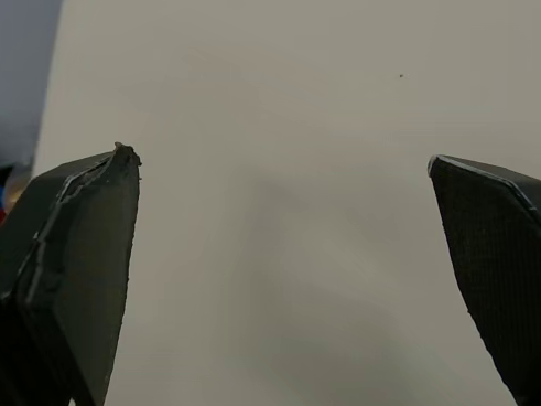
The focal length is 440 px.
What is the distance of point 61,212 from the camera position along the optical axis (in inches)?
2.47

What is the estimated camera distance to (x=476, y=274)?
0.271ft

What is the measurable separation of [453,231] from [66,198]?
75 mm

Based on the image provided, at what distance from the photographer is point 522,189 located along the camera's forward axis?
71 mm

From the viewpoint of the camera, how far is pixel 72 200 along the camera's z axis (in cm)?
6.5

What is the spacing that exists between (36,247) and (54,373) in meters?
0.018

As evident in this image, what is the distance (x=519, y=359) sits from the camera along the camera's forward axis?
0.231 ft

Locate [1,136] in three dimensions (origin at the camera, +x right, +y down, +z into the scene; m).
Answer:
(-0.565, -0.140, 0.875)

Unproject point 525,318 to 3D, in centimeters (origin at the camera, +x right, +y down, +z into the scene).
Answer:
(4.0, 1.8, 6.8)

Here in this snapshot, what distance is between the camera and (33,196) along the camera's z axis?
2.59 inches

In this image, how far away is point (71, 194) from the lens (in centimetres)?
6.7

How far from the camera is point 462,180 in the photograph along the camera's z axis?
8.7 centimetres

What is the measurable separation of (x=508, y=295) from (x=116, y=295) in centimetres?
6.8

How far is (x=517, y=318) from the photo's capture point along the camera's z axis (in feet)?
0.231

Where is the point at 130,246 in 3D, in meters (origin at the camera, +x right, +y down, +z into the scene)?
(-0.030, 0.009, 0.092)
